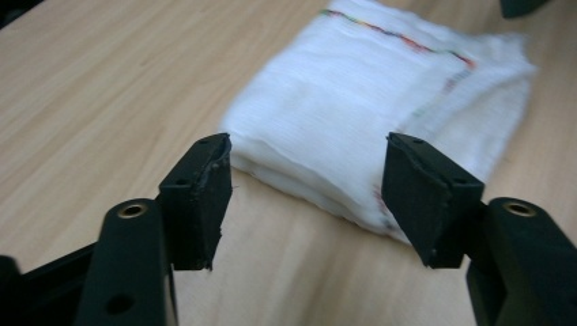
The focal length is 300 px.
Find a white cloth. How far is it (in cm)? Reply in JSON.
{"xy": [398, 75], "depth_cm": 16.2}
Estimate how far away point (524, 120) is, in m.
0.169
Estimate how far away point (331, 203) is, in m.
0.148
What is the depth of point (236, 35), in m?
0.240
